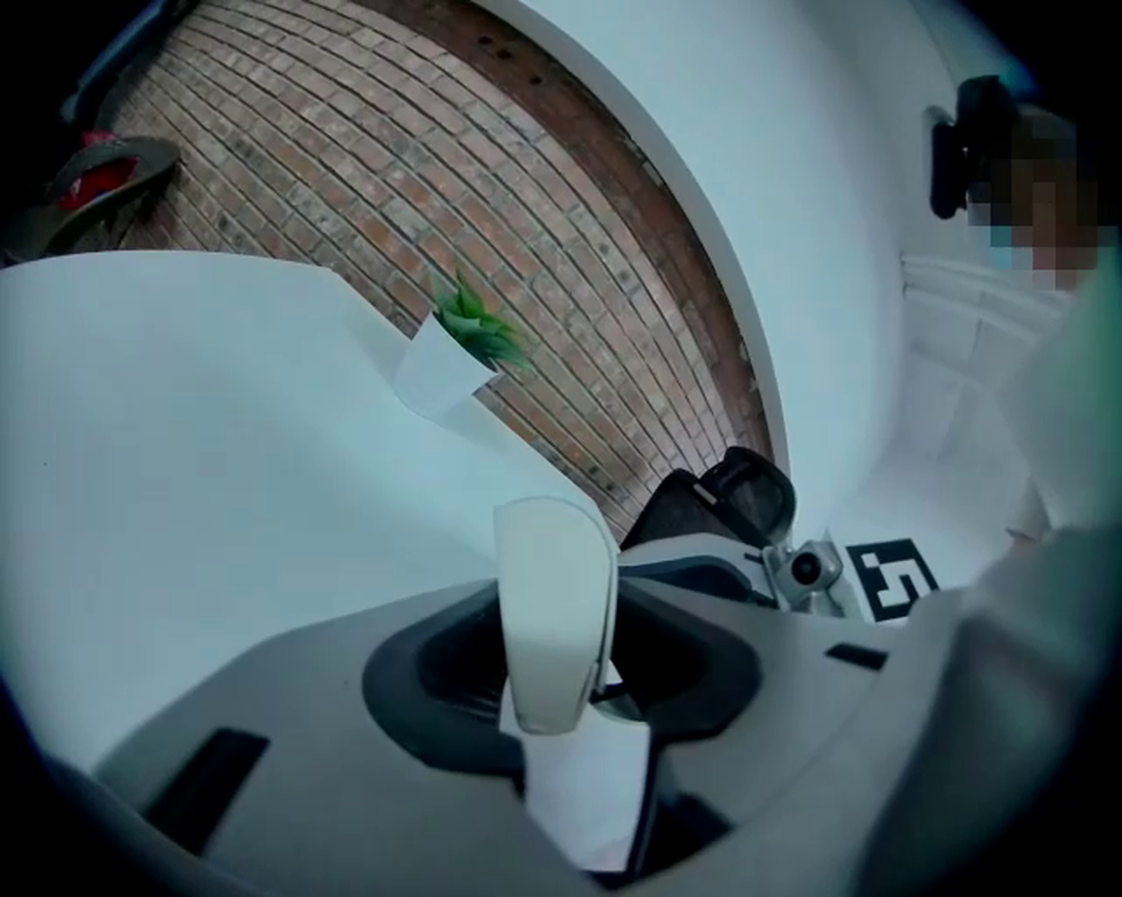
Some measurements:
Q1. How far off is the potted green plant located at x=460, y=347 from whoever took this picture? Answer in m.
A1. Roughly 0.25 metres.

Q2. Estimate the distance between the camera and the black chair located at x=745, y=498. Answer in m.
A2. Roughly 0.55 metres.

